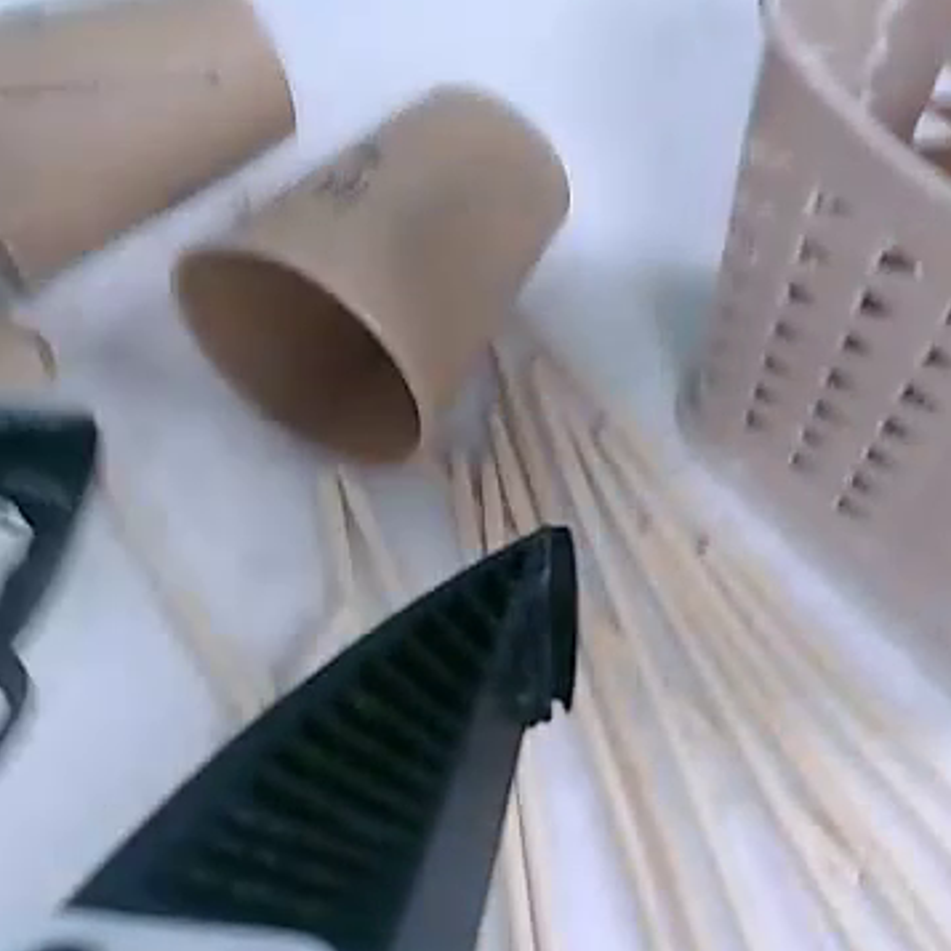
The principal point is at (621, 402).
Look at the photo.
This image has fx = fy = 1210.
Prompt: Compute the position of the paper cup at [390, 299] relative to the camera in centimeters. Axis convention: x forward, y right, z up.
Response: [26.8, -5.1, 2.3]

